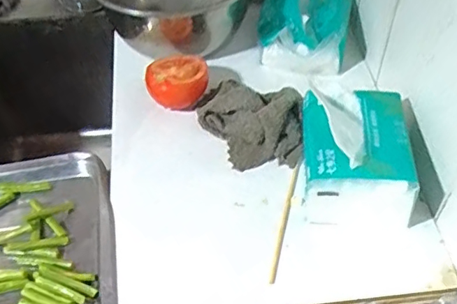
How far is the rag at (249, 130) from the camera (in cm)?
54.1
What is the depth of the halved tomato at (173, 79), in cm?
57.1
